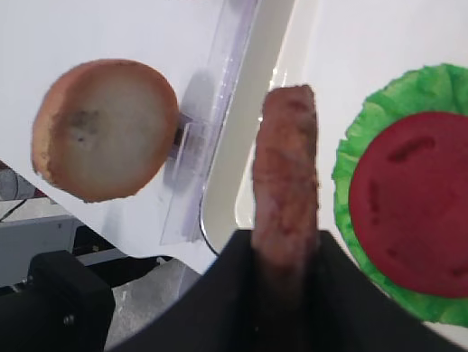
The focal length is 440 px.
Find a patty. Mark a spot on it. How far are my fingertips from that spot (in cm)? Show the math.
Where the fingertips would meet: pixel (281, 258), depth ≈ 12.2 cm
Patty: pixel (285, 158), depth ≈ 10.4 cm
Forward = object depth − fingertip depth = 10.4 − 12.2 = -1.8 cm
Right of the fingertips ≈ 0.1 cm
Down from the fingertips ≈ -2.7 cm
Distance = √(forward² + right² + down²) = √((-1.8)² + 0.1² + (-2.7)²) = 3.2 cm
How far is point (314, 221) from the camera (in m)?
0.103
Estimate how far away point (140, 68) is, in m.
0.283
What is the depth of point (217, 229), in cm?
29.0
